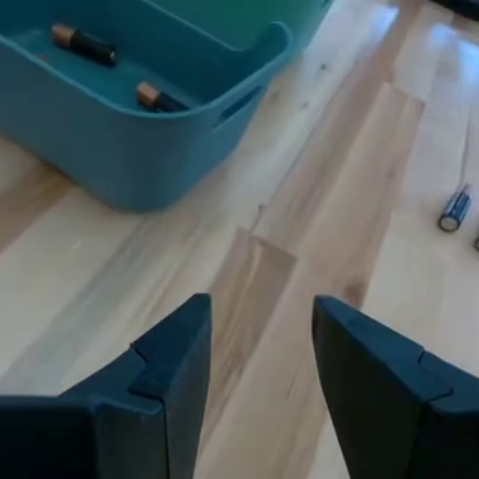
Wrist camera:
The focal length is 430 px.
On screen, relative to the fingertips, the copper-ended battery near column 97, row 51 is higher.
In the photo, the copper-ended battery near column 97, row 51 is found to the left of the gripper.
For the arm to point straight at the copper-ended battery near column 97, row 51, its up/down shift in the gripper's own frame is 81 millimeters up.
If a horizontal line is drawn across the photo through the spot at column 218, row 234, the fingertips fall below it.
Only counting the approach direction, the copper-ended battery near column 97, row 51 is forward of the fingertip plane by 248 millimeters.
